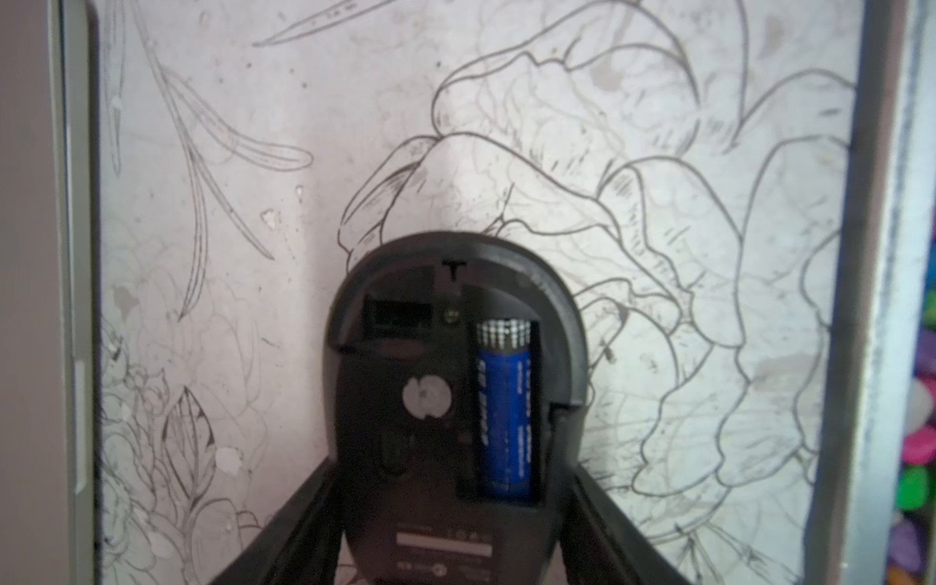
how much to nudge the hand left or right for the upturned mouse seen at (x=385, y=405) 1.4cm to the left
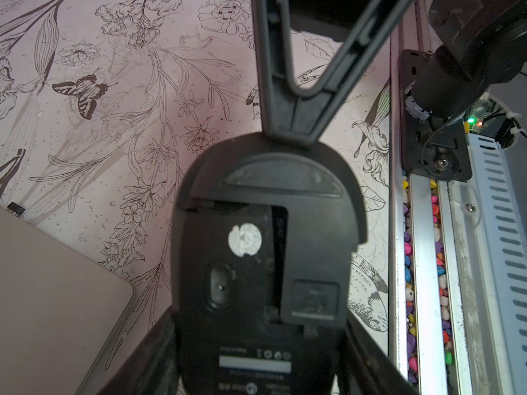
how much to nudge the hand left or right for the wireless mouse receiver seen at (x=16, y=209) 24.6cm to the left
